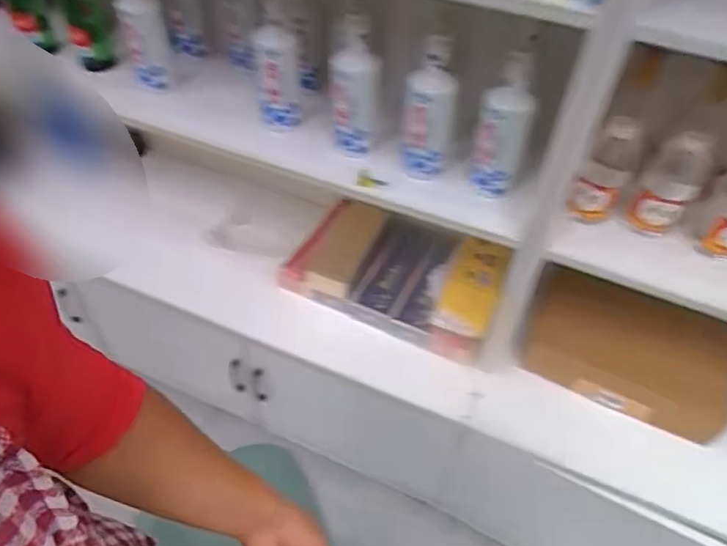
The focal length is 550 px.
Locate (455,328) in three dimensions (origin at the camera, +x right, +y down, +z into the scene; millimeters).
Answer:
(184, 112, 1101)

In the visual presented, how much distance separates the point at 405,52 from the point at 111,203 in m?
0.859

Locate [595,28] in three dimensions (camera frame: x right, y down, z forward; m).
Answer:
(0.257, -0.271, 0.606)

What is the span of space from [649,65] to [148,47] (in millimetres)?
885

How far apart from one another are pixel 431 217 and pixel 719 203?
0.418 meters

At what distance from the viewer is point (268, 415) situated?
4.496ft

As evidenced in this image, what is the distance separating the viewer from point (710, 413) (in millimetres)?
931

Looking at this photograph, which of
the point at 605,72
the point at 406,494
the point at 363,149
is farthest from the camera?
the point at 406,494

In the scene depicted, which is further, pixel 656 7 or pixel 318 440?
pixel 318 440

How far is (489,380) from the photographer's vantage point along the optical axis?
42.50 inches

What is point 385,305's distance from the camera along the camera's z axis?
113.8 cm

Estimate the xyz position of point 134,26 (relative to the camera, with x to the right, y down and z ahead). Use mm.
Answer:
(-420, -453, 1026)

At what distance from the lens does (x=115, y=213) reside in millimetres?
1379

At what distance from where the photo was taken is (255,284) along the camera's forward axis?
1282 millimetres

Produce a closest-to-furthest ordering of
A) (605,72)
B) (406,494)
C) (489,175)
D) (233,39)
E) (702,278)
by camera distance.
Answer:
(605,72) → (702,278) → (489,175) → (233,39) → (406,494)

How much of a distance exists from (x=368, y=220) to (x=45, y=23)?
32.28 inches

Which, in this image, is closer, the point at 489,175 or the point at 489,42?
the point at 489,42

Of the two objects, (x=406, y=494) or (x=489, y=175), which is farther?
(x=406, y=494)

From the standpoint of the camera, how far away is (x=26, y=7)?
44.59 inches

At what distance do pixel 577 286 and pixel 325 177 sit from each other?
1.608ft

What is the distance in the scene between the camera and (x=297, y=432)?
1.352 m

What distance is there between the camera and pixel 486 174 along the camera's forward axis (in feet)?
2.918

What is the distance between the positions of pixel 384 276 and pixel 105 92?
732mm
